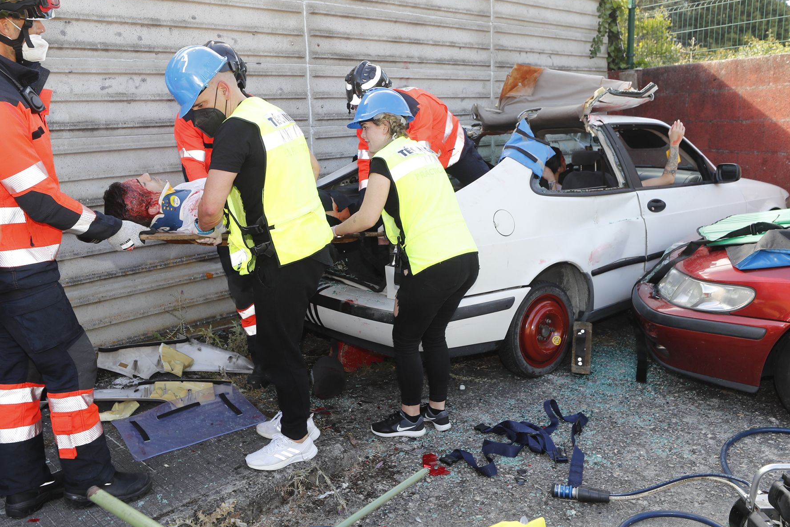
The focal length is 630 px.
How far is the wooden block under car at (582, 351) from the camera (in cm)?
422.3
